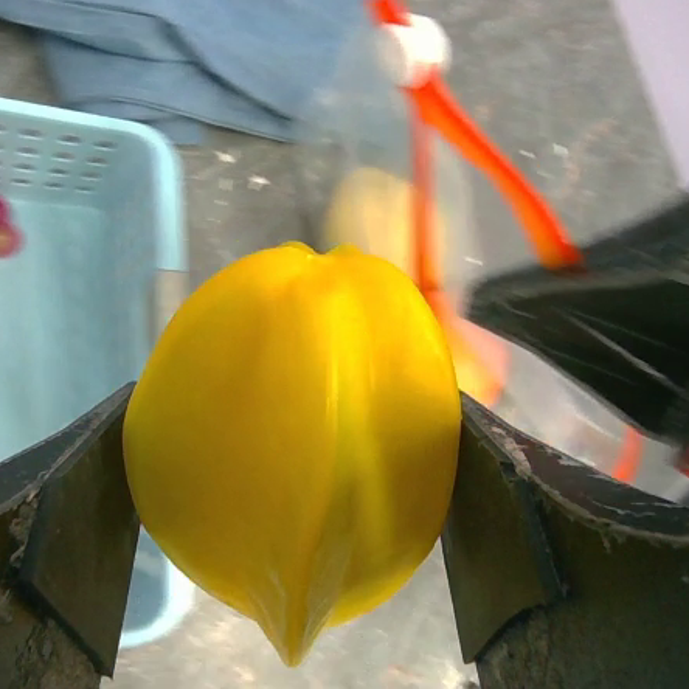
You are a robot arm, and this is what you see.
The width across the yellow banana seen at column 292, row 457 works out to 62 millimeters.
The distance from the camera to the slider seen at column 412, row 50 comes out to 153 millimeters.
